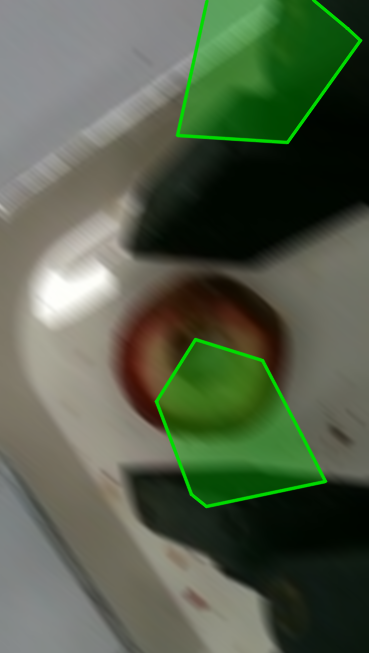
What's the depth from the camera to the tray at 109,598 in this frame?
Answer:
10.9 cm.
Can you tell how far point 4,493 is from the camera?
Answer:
12.6 cm.
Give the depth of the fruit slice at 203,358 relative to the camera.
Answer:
10.9 cm.
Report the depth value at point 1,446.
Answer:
10.9 cm.
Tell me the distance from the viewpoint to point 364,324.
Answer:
12.5 cm.
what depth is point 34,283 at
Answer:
12.4 cm.
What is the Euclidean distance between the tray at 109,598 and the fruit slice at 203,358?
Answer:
4.6 cm.
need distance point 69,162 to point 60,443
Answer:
5.2 cm.
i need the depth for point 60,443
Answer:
12.3 cm.
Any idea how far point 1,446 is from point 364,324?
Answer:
7.1 cm.
